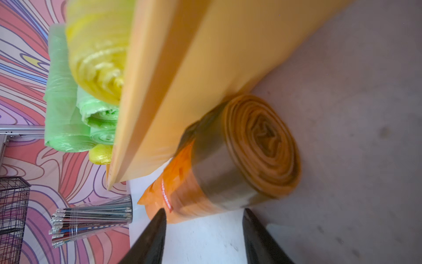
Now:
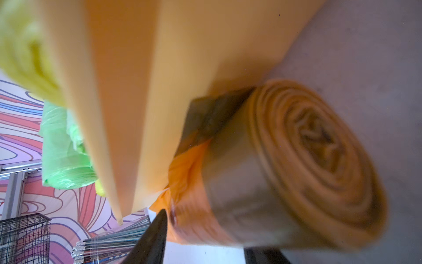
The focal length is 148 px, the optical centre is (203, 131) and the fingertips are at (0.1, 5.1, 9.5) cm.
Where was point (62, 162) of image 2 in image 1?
[65, 128]
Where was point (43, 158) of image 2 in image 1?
[46, 122]
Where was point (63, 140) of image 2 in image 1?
[67, 109]
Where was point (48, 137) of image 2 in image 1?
[53, 104]
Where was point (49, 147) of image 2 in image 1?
[53, 112]
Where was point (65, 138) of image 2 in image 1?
[69, 107]
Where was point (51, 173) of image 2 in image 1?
[54, 135]
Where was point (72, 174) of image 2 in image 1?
[73, 140]
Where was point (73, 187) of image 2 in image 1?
[70, 151]
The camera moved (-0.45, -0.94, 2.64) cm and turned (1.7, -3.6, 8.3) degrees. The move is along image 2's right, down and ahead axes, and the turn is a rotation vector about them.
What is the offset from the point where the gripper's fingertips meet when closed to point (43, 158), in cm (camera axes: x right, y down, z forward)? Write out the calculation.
In image 1: (46, 122)
Lens distortion: small
Without the rotation = (46, 122) rotated by (-1.7, 3.6, -8.3) degrees = (65, 148)
Shift in x = 65 − 43 = 22 px
Pixels from centre = 65 − 203 = -138 px
Depth = (focal length × move right − pixels from centre × move ahead) ÷ shift = (148 × (-0.45) − (-138) × 2.64) ÷ 22 = (-66.6 − (-364.32)) ÷ 22 = 297.72 ÷ 22 = 13.5 cm
Right of the camera ≈ -14.6 cm
Down from the camera ≈ 2.3 cm
From the fingertips = (right, down, depth) − fingertips = (-14.6, 2.3, 13.5) − (0.1, 5.1, 9.5) = (-14.7, -2.8, 4.0) cm
If I closed now, would that point be between the fingertips? no
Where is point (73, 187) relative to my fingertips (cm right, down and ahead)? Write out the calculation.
In image 1: (70, 151)
Lens distortion: small, but non-square pixels can throw off triangulation
Depth by eye ≈ 15.7 cm
Right of the camera ≈ -13.8 cm
Down from the camera ≈ 5.5 cm
From the fingertips = (right, down, depth) − fingertips = (-13.8, 5.5, 15.7) − (0.1, 5.1, 9.5) = (-13.9, 0.4, 6.2) cm
If I closed now, would that point be between the fingertips? no
